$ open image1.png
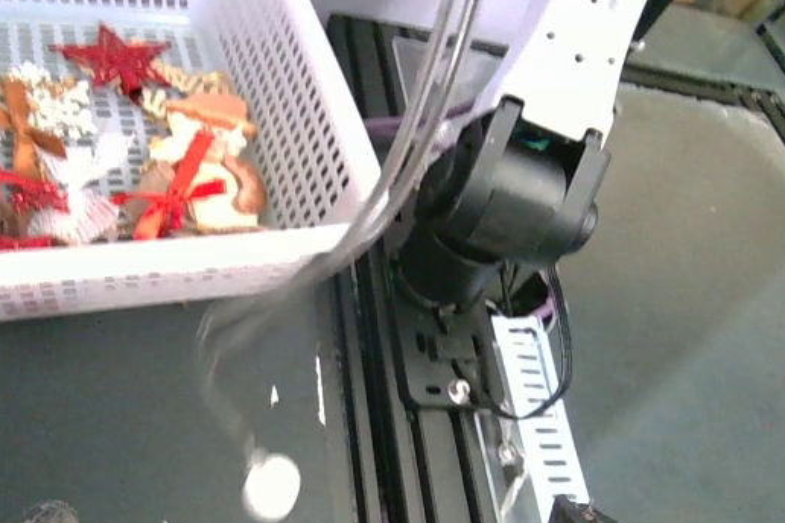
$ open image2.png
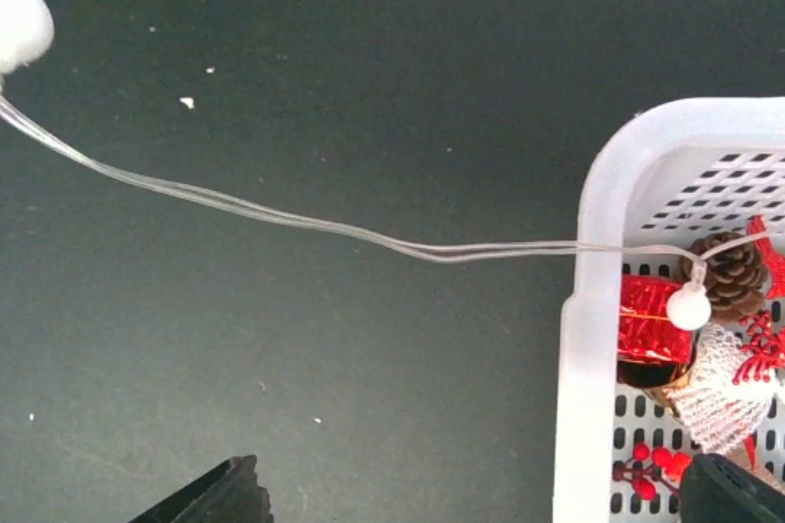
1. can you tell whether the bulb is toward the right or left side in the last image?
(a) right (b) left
a
